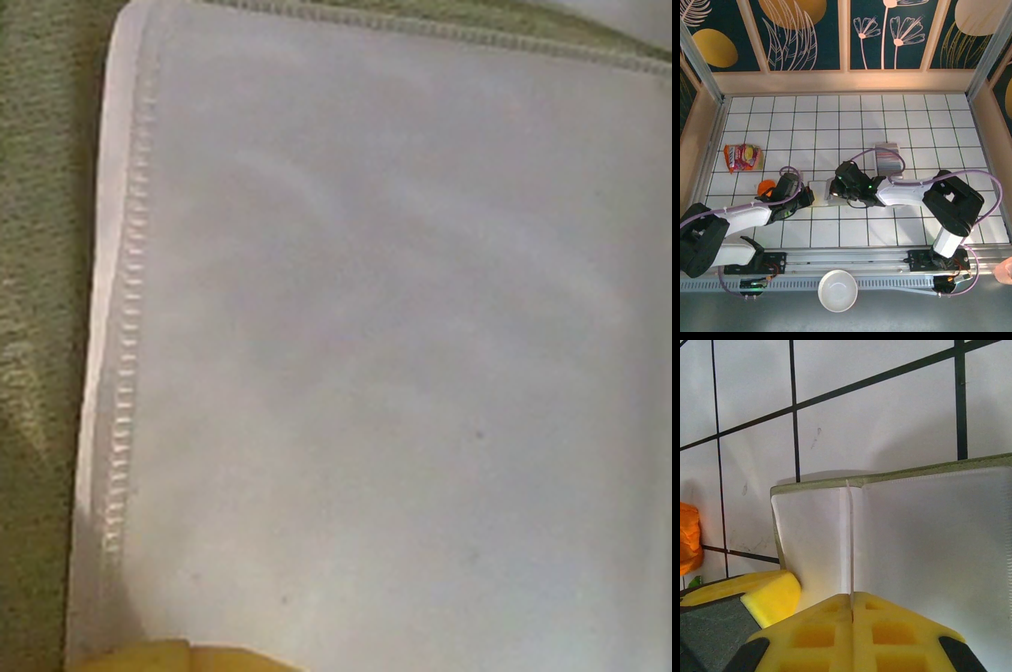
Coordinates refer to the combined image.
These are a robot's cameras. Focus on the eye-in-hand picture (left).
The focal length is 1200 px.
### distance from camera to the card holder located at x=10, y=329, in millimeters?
Somewhere near 89 millimeters.

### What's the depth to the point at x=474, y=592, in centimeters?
Maybe 11.5 centimeters.

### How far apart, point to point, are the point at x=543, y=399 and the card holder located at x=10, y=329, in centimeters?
I get 5.5 centimeters.

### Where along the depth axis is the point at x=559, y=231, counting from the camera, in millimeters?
Looks like 123 millimeters.

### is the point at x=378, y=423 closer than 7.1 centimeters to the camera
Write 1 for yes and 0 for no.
0

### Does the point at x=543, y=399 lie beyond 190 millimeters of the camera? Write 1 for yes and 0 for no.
0

